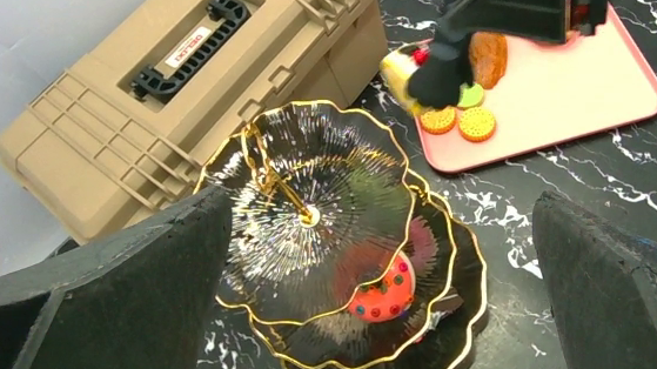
Is the tan toolbox @ (253,35) still farther away than 15 cm along the line the tool tip is pointing? Write 1 for yes and 0 for no. Answer: 1
In which direction and by how much should the end effector translate sideways to align with the tan toolbox @ (253,35)? I need it in centimeters. Round it. Use signs: + is right. Answer: -14
